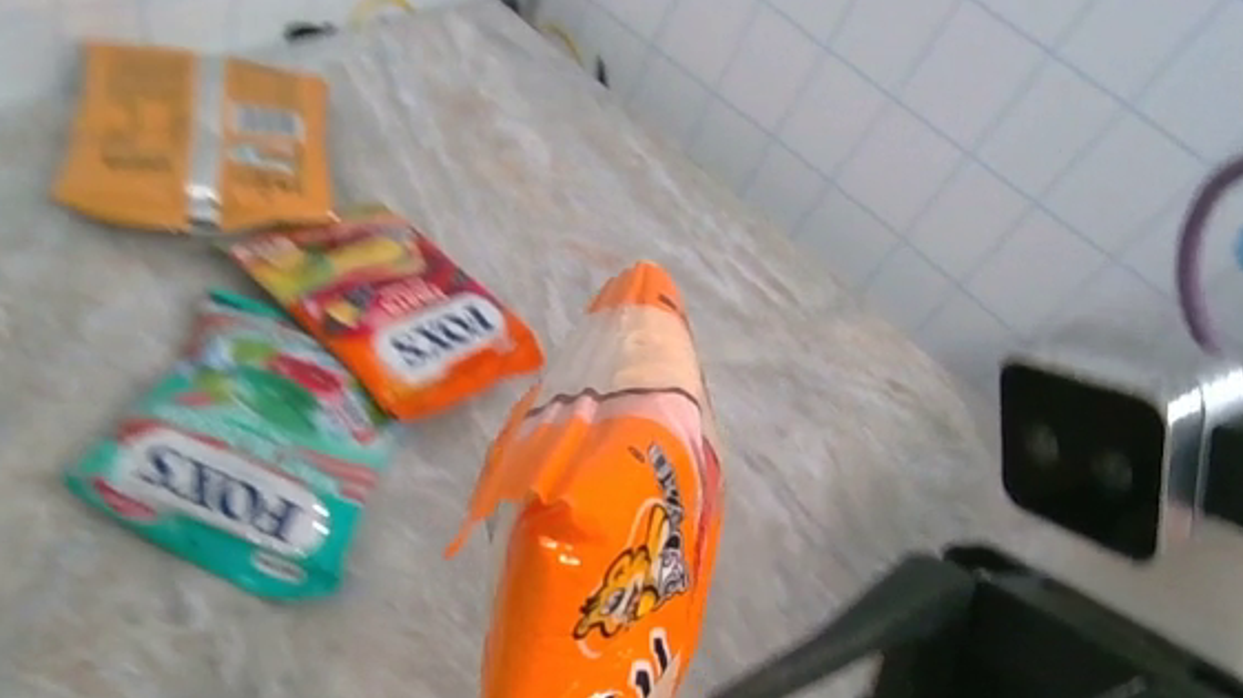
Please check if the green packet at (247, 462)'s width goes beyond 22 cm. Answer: no
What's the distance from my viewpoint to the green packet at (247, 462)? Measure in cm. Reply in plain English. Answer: 42.3 cm, roughly.
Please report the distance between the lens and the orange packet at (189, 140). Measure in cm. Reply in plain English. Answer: The orange packet at (189, 140) sits about 53.3 cm away.
